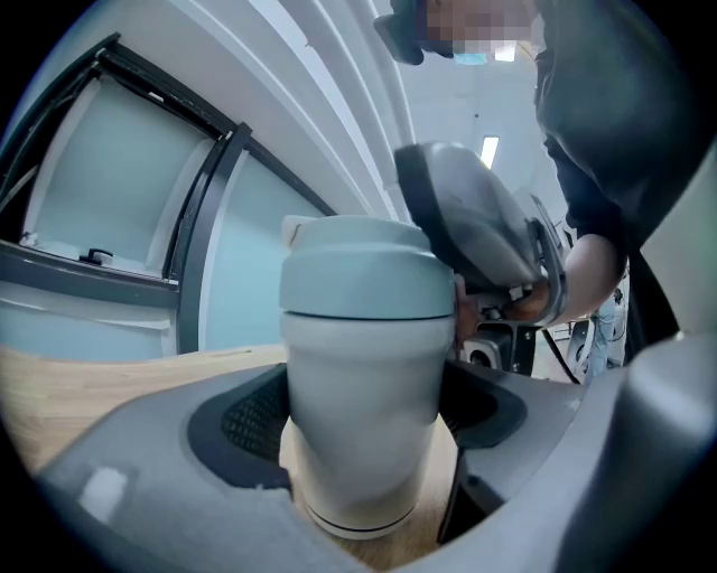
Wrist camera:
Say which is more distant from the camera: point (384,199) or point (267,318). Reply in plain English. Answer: Probably point (384,199).
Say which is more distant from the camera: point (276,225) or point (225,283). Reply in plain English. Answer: Probably point (276,225).
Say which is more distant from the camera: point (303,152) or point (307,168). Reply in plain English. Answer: Probably point (307,168).
